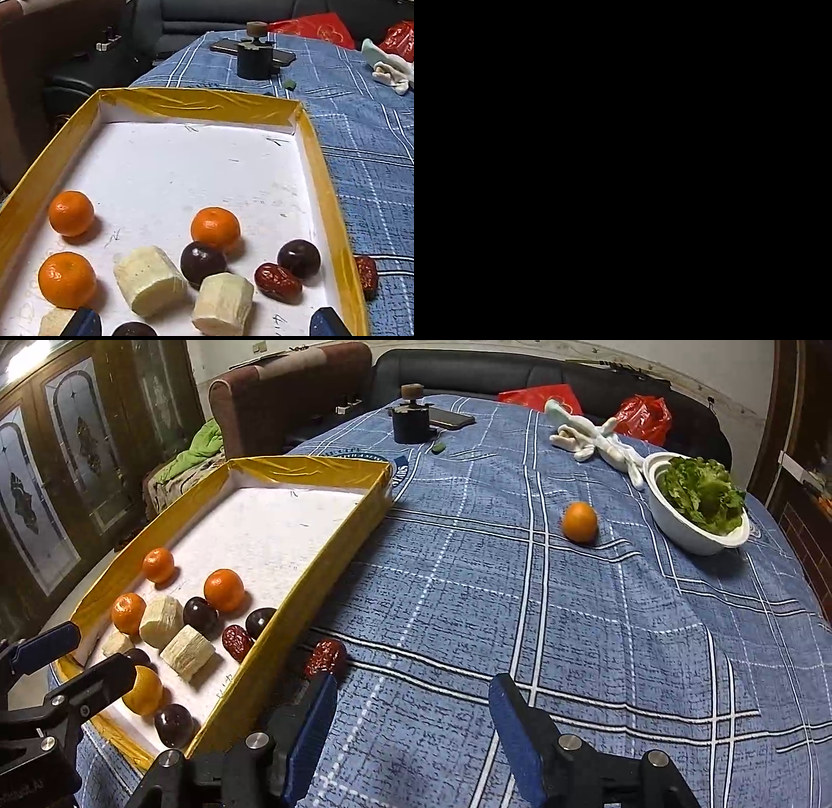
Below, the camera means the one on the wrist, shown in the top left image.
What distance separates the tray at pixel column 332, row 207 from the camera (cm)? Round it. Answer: Its depth is about 21 cm.
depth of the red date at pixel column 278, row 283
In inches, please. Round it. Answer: The red date at pixel column 278, row 283 sits about 7 in away.
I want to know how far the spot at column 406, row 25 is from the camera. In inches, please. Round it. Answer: Looks like 40 in.
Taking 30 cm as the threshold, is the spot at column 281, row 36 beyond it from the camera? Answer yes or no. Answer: Yes
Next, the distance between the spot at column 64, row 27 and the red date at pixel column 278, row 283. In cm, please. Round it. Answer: About 148 cm apart.
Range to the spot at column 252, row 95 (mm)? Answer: 346 mm or so.
